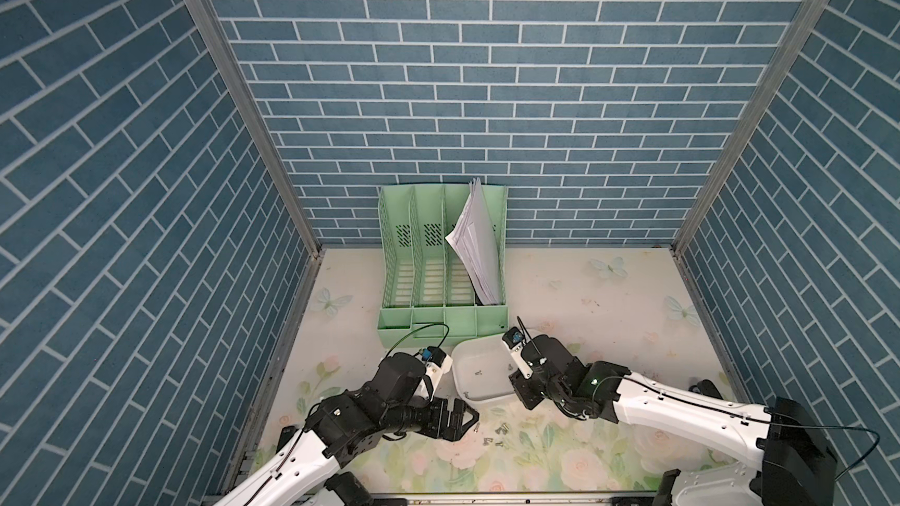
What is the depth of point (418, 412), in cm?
62.3
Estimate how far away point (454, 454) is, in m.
0.834
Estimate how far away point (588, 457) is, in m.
0.836
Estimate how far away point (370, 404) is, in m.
0.560
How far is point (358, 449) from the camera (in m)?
0.518
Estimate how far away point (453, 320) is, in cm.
100.3
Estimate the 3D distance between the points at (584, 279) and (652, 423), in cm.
66.8
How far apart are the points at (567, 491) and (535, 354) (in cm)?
37.3
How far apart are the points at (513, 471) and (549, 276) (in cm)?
56.1
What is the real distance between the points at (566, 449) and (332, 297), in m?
0.742
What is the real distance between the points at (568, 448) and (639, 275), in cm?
58.4
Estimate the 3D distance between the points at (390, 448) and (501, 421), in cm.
25.2
